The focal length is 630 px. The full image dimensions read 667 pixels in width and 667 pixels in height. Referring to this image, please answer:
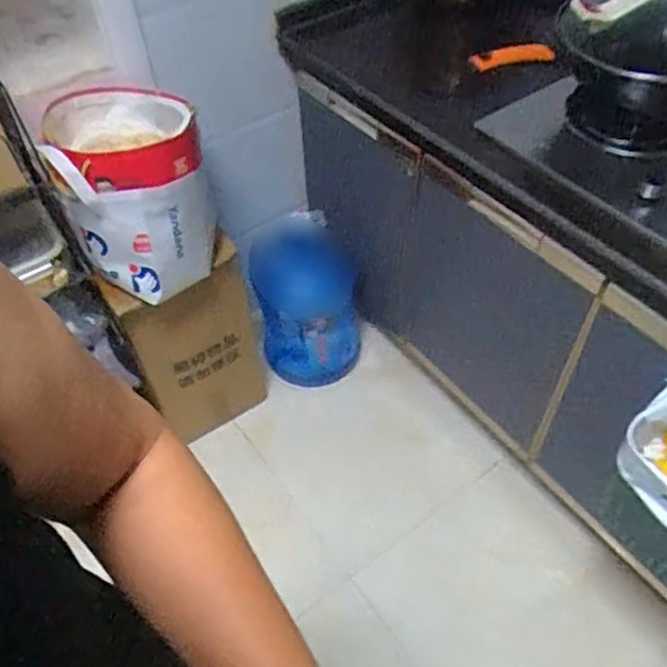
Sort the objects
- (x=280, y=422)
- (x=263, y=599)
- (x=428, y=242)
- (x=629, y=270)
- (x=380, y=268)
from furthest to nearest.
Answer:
(x=280, y=422) > (x=380, y=268) > (x=428, y=242) > (x=629, y=270) > (x=263, y=599)

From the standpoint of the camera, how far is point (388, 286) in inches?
56.67

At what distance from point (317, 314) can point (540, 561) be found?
682 mm

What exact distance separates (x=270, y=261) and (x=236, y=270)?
0.18 metres

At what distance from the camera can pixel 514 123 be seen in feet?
3.50

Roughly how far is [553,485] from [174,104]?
40.12 inches

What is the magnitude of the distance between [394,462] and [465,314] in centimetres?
42.3

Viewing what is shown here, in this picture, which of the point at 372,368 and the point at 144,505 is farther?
the point at 372,368

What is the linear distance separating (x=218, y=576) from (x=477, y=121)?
909 millimetres

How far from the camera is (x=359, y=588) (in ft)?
4.40

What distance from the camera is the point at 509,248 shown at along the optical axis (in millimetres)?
1072

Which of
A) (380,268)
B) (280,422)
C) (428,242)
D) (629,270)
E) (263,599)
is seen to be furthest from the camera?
(280,422)

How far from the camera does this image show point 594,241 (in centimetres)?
87.4

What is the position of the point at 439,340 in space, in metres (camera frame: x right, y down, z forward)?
(0.234, 0.015, 1.395)

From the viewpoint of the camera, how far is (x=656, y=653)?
1.11 metres

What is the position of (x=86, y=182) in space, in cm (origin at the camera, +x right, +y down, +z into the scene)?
(-36.7, -22.5, 92.5)

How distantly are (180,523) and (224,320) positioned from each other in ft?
2.96

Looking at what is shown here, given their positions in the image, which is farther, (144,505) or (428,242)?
(428,242)

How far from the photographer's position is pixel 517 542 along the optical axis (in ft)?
4.30

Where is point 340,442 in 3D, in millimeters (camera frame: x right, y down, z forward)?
(17, 269, 1555)

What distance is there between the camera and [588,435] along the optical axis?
115.1cm

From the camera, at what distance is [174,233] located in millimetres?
1039

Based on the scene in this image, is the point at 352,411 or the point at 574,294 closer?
the point at 574,294
